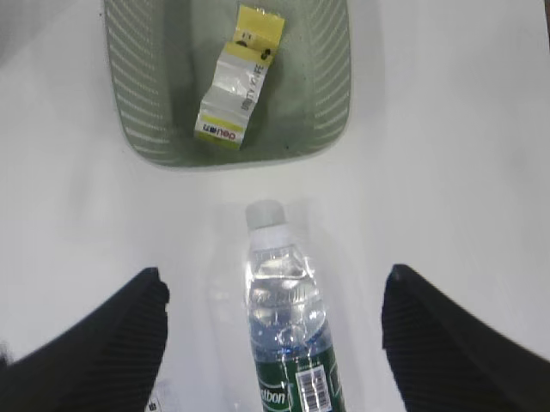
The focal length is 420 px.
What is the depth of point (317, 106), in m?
0.352
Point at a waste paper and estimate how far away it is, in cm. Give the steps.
Position in the image: (234, 77)
Opposite edges: (215, 67), (263, 85)
Apparent span = sqrt((263 - 215)**2 + (85 - 67)**2) = 51 px
Actual span ~ 3.9 cm
Distance = focal length * actual span / apparent span = 420 * 3.9 / 51 = 32.1 cm
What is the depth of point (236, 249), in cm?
35.0
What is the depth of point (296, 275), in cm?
31.2
